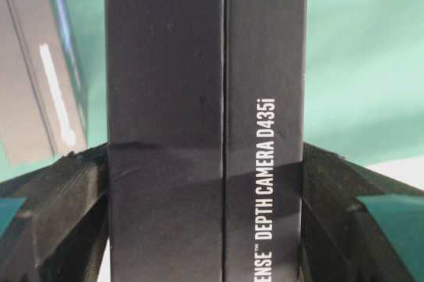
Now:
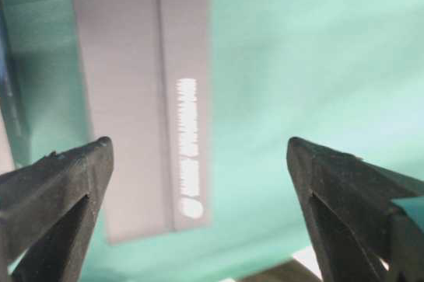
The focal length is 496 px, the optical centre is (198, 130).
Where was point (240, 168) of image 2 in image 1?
hidden
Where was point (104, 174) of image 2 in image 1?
moved
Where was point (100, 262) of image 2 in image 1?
hidden
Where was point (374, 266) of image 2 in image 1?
on the gripper
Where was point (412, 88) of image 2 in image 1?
[384, 60]
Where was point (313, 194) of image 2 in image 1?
on the gripper
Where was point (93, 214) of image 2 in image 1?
moved
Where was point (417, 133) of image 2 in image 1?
[392, 97]
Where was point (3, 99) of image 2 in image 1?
[68, 63]
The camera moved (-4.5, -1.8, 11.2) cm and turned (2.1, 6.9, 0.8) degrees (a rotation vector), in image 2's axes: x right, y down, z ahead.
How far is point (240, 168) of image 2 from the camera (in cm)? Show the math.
In image 1: hidden, so can't triangulate
Depth by eye: about 36.0 cm
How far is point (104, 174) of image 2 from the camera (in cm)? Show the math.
In image 1: it moved, so can't triangulate
Depth by eye: about 17.0 cm
